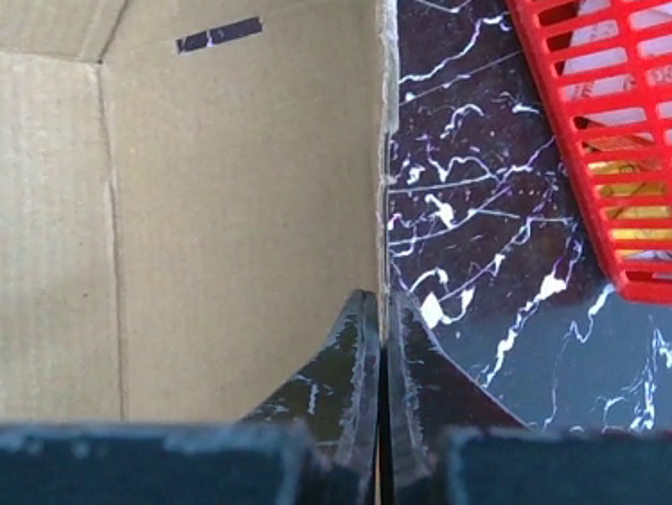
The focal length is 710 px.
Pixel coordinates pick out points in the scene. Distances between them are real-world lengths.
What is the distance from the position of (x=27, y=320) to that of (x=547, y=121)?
12.09 inches

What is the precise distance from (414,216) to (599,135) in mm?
135

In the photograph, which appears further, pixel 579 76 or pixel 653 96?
pixel 579 76

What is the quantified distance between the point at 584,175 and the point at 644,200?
0.036 m

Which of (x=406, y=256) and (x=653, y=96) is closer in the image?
(x=406, y=256)

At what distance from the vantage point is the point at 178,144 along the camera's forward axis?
0.634 ft

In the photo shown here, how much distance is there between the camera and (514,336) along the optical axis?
14.05 inches

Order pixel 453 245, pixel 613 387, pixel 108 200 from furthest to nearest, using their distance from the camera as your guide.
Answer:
1. pixel 613 387
2. pixel 453 245
3. pixel 108 200

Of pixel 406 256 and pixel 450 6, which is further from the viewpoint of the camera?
pixel 450 6

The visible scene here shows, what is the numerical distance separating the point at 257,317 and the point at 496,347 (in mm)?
195

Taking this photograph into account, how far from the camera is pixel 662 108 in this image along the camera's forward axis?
0.342 m

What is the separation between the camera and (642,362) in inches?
18.12

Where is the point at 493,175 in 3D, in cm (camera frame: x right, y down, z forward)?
(8.1, -4.0, 35.6)

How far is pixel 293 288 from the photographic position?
175mm

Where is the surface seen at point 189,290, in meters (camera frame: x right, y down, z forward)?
(-0.039, 0.010, 0.192)

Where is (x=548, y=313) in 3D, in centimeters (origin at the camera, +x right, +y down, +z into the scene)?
(11.7, 3.4, 38.2)

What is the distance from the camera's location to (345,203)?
16.5 centimetres

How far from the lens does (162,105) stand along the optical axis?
7.68 inches

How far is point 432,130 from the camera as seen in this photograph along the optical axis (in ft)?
1.065

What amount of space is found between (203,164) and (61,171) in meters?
0.041

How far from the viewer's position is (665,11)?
1.027 feet

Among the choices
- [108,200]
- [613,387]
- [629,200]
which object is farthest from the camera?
[613,387]

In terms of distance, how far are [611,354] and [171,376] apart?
0.322 meters
